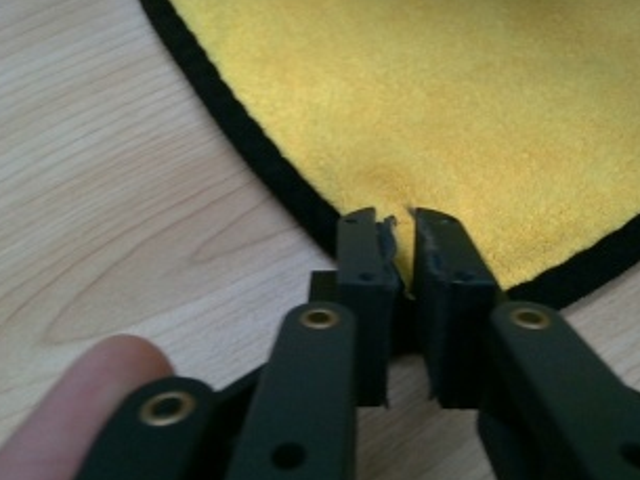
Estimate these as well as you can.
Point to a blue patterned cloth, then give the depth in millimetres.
Can't see any blue patterned cloth
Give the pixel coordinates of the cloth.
(494,93)
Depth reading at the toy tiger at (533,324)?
No toy tiger in this image
